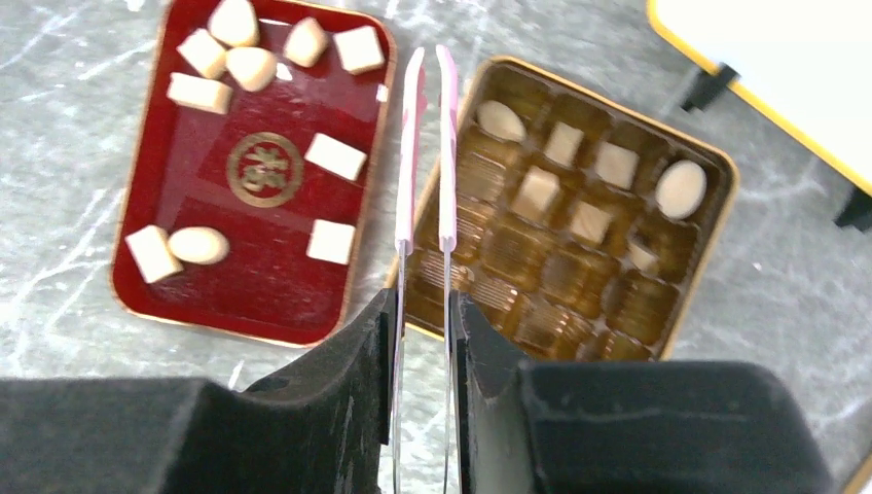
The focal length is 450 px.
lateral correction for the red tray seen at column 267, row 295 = left
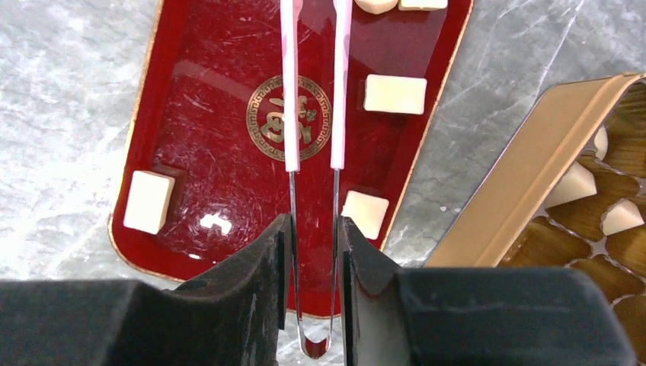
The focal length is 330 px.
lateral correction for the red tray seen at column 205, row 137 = left
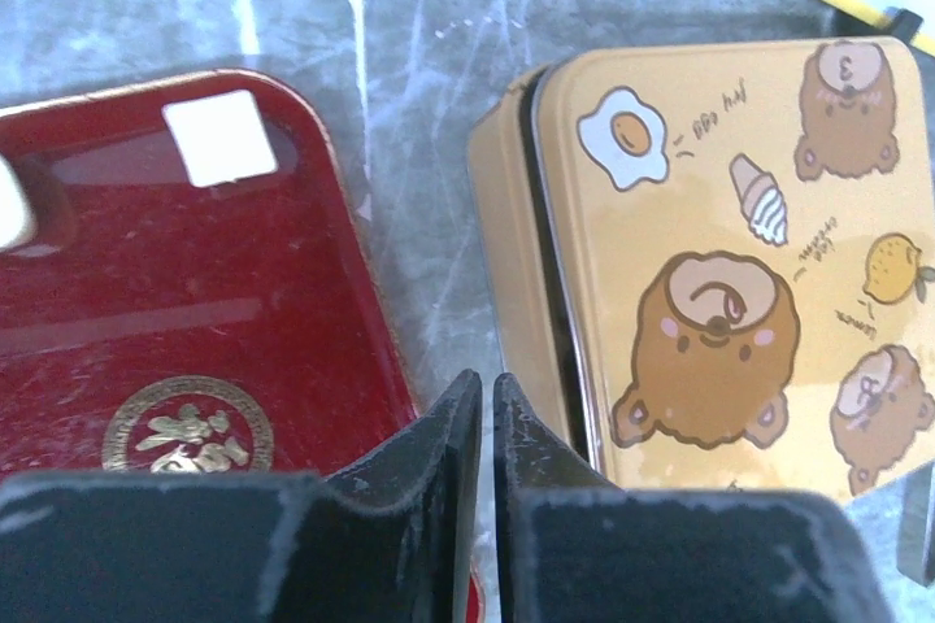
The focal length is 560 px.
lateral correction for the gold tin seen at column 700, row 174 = right
